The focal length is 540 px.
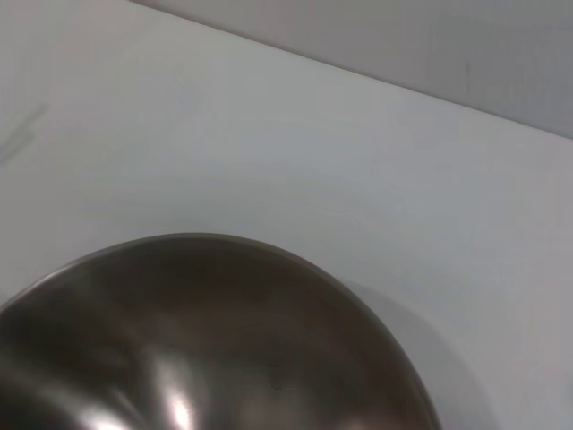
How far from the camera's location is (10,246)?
326 millimetres

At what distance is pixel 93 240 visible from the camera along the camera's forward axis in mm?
323

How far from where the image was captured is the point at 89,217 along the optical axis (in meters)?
0.334

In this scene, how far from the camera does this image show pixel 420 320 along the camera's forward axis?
0.280 meters

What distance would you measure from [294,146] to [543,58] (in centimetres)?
15.3

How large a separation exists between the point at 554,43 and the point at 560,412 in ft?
0.630

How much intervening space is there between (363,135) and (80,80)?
21.5cm

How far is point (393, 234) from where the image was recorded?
1.014ft

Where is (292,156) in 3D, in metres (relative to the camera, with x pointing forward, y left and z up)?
(0.346, 0.000, 0.038)

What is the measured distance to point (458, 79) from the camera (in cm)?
34.9

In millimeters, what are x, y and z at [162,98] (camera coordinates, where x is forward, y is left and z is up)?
(386, 92, 84)

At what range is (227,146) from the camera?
35.5cm

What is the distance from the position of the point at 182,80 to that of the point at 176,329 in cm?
19.7

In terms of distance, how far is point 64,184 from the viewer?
1.148 feet

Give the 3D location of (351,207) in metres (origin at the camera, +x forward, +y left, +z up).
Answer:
(0.321, -0.035, 0.005)

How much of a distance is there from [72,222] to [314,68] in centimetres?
19.4

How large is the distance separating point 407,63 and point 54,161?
242 millimetres

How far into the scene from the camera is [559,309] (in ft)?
0.916
